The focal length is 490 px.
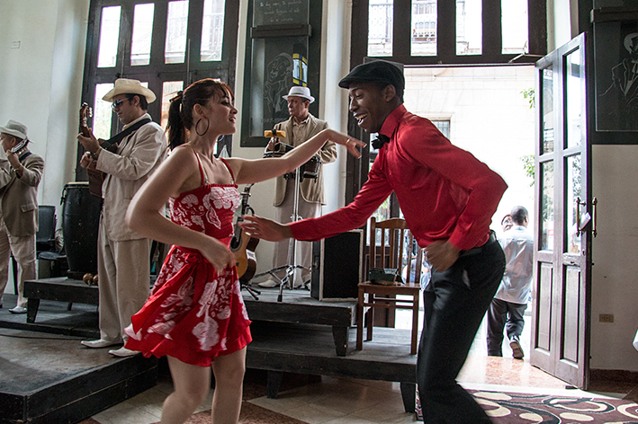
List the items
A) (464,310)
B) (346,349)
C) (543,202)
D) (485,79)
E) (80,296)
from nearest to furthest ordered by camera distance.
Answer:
(464,310), (346,349), (80,296), (543,202), (485,79)

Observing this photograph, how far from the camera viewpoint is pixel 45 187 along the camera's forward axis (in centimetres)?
616

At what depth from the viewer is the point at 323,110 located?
17.9 ft

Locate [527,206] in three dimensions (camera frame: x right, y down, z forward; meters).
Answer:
(4.83, -0.14, 11.35)

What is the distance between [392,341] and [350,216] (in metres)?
1.98

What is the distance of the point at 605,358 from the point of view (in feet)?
14.8

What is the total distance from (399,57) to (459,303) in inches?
178

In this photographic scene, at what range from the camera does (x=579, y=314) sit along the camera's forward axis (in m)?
4.10

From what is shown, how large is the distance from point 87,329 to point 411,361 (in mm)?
2510

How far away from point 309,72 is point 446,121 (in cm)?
663

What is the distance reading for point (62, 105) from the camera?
20.9ft

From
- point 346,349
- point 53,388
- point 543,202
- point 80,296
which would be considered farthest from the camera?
point 543,202

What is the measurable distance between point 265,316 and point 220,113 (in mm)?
2027

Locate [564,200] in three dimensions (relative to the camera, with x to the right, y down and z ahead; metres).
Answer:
(2.27, -0.10, 4.52)

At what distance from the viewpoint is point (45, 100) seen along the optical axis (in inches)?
244

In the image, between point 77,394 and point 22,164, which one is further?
point 22,164

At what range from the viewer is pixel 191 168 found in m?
1.80

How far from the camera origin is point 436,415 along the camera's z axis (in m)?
1.65

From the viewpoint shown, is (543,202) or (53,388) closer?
(53,388)

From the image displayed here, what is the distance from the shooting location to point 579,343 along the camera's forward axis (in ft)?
13.4

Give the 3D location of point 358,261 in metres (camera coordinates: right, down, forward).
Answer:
(0.31, 0.39, 3.89)

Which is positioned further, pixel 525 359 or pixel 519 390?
pixel 525 359

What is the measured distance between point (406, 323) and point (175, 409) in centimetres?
551
